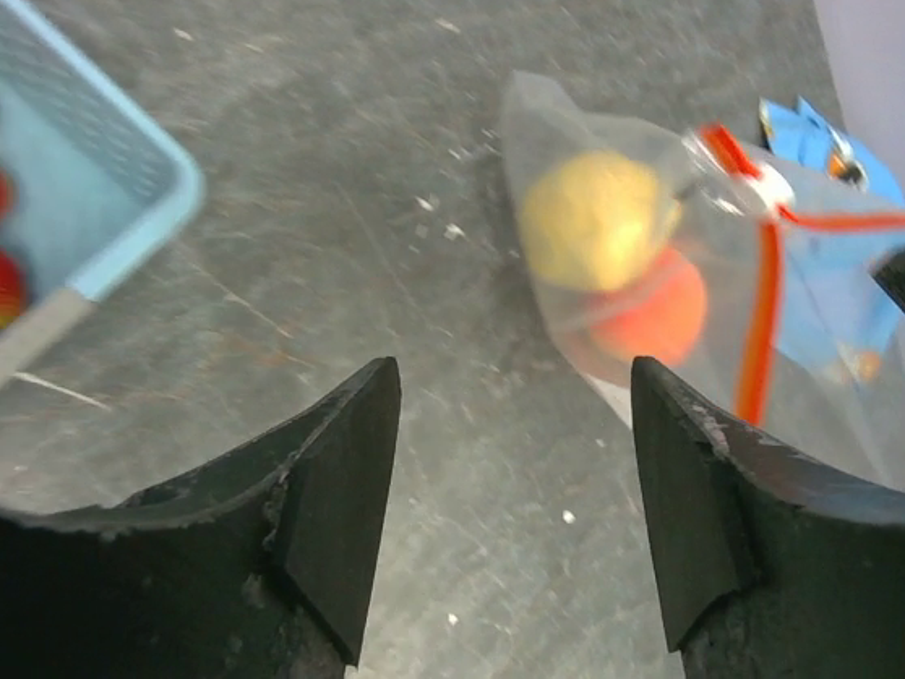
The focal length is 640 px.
Input: Is the gripper going to be short of the light blue basket located at x=107, y=188 even after moving 12in in the direction it points? Reply YES or NO.
Output: NO.
